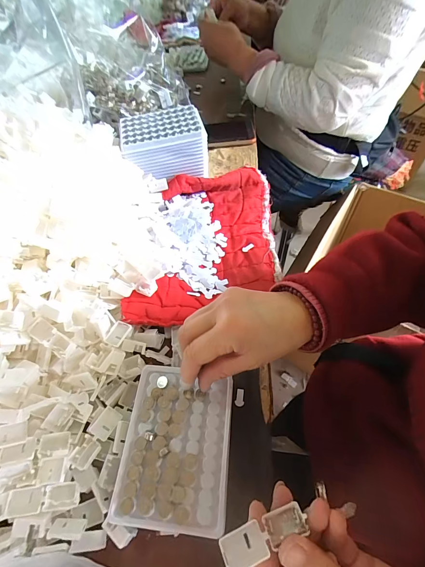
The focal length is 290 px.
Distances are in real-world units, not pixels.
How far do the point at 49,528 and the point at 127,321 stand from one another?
18.5 cm

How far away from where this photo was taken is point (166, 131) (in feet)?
1.432

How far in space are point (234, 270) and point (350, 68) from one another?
413 mm

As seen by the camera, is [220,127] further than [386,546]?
Yes

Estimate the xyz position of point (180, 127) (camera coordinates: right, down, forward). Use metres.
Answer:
(-0.048, -0.236, 0.440)

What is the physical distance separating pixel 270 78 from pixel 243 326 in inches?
21.79

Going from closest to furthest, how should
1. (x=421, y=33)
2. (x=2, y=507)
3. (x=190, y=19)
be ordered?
(x=2, y=507) < (x=421, y=33) < (x=190, y=19)

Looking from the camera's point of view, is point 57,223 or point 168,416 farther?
point 57,223

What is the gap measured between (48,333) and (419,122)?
1548 millimetres

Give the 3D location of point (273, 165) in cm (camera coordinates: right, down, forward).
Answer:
(15.9, -30.4, 75.4)

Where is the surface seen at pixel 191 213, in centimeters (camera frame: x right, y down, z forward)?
(-3.1, -10.4, 43.5)

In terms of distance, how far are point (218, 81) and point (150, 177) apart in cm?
45.7

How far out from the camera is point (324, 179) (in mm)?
747

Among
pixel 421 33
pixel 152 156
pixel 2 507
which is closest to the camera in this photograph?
pixel 2 507

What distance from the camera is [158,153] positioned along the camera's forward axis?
43.5cm

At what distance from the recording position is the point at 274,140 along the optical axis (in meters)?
0.741

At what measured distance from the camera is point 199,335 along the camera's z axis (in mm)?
249

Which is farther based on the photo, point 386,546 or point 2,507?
point 386,546

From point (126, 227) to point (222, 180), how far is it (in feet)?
0.561

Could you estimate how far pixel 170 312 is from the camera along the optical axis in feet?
1.136

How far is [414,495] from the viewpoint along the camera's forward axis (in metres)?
0.297

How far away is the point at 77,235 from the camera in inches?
13.88

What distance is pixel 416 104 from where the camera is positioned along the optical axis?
1.041 m
